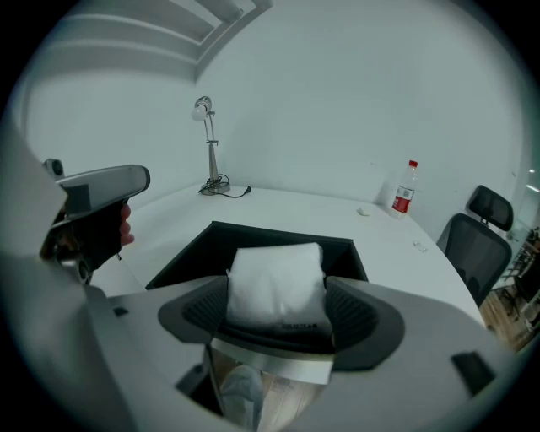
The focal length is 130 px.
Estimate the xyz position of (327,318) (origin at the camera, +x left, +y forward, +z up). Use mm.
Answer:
(-38, 69, -71)

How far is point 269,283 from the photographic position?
82 mm

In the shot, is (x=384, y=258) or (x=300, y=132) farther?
(x=300, y=132)

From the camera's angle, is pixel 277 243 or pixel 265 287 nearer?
pixel 265 287

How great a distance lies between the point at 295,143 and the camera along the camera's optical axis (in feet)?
1.74

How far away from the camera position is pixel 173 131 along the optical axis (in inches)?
21.84

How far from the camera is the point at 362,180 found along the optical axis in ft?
1.63

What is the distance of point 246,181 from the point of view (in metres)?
0.70

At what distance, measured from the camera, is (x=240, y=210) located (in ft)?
1.45

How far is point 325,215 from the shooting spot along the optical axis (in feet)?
1.38

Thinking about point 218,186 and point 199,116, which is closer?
point 199,116

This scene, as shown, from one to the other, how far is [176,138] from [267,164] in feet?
1.92

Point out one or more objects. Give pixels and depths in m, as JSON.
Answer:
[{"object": "black open container", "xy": [198, 249], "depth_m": 0.150}, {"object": "white tissue pack", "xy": [276, 286], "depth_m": 0.080}]

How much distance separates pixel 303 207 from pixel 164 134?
2.749 feet

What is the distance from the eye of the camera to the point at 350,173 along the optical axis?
50.2 cm

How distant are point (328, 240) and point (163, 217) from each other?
0.54 meters

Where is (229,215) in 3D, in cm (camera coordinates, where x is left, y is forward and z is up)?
(14.5, 41.2, -0.3)

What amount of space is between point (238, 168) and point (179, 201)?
35.5 centimetres
